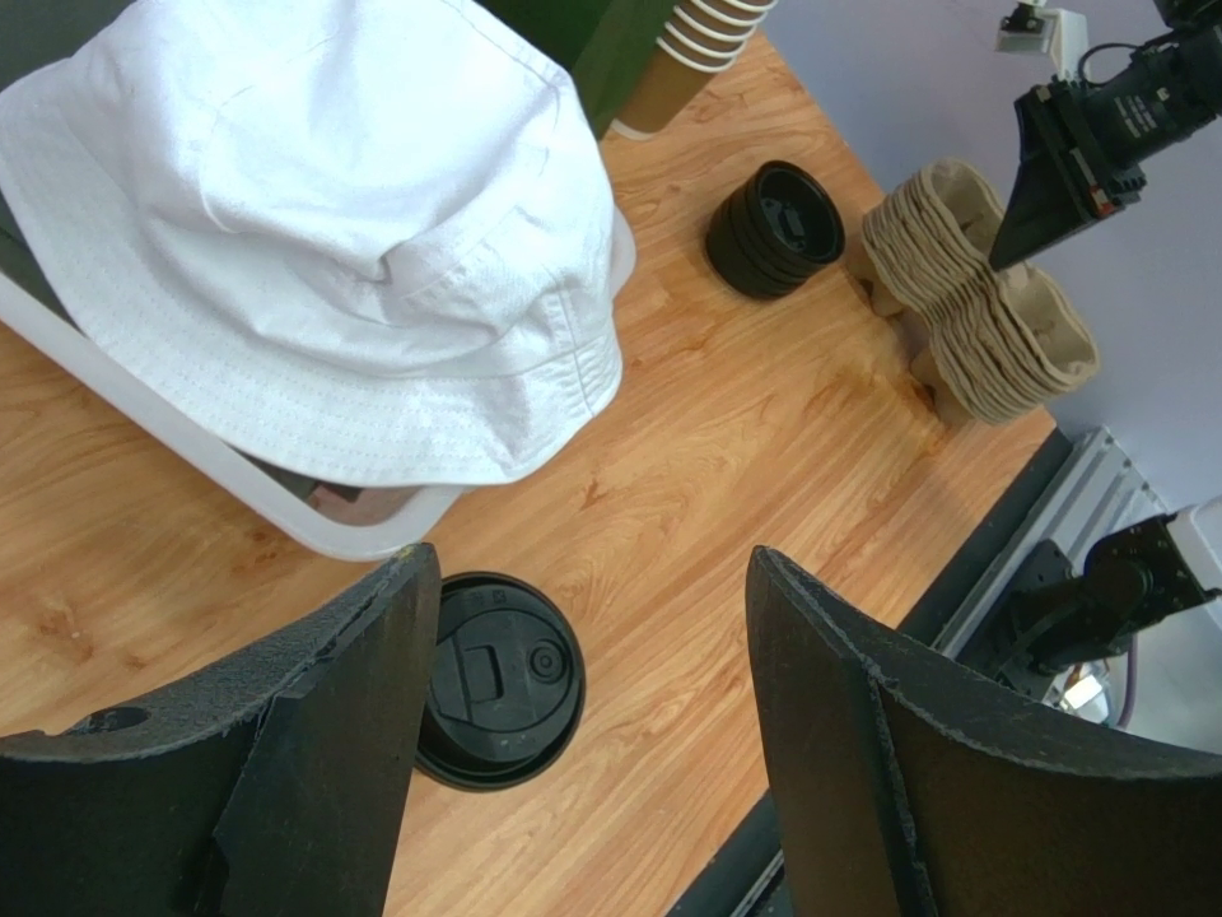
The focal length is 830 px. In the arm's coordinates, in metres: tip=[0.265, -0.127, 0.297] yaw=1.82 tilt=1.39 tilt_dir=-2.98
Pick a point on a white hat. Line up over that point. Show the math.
White hat: pixel (304, 176)
Going straight down, the gripper lands at: (318, 771)
Offset right in the picture ≈ -0.064 m
Offset up in the picture ≈ 0.175 m
Picture right, in the arm's axes = (cos(yaw), sin(yaw)) = (cos(1.82), sin(1.82)) = (-0.247, 0.969)
Picture up, in the arm's axes = (-sin(yaw), cos(yaw)) = (-0.969, -0.247)
Move = offset right × picture right + offset up × picture up = -0.064 × (-0.247, 0.969) + 0.175 × (-0.969, -0.247) = (-0.154, -0.105) m
Goal = tip + move = (0.265, -0.127) + (-0.154, -0.105) = (0.111, -0.232) m
Length of the move = √((-0.154)² + (-0.105)²) = 0.186 m
Already lined up (within 0.02 m)? 0.186 ≥ 0.02, so no
